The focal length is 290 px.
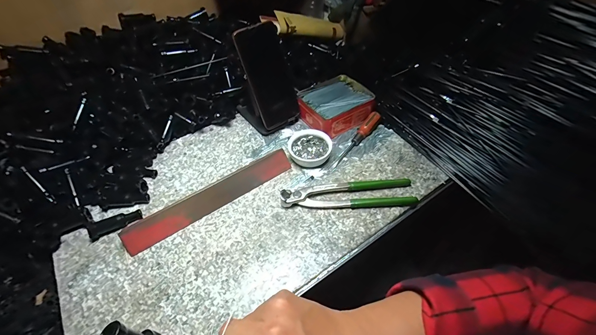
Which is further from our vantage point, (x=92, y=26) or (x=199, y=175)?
(x=92, y=26)

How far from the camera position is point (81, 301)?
1.140ft

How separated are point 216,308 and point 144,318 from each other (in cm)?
8.2

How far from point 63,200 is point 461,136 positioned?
2.091 ft

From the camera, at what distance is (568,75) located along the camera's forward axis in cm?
44.2

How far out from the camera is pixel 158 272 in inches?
14.54

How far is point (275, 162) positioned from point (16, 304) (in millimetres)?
383

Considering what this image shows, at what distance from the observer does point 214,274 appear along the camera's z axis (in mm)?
366

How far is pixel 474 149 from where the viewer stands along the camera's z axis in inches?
18.87

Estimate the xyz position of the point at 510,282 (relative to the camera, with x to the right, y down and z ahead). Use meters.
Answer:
(0.202, 0.109, 0.275)

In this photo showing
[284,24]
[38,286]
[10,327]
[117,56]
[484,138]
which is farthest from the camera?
[284,24]

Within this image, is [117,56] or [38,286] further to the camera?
[117,56]

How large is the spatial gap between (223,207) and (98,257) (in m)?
0.172

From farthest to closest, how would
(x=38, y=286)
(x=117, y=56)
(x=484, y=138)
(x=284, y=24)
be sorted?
(x=284, y=24)
(x=117, y=56)
(x=484, y=138)
(x=38, y=286)

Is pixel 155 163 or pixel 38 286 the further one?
pixel 155 163

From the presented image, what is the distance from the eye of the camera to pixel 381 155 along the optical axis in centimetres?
49.9

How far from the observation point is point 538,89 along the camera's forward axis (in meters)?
0.471

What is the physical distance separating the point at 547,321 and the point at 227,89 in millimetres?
546

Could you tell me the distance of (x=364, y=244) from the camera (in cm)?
39.6

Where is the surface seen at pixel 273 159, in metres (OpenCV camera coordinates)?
(-0.041, -0.013, 0.476)

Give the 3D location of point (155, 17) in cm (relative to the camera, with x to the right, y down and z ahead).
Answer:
(-30.2, -31.8, 61.2)

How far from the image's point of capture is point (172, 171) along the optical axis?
487mm

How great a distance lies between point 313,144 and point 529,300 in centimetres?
34.5
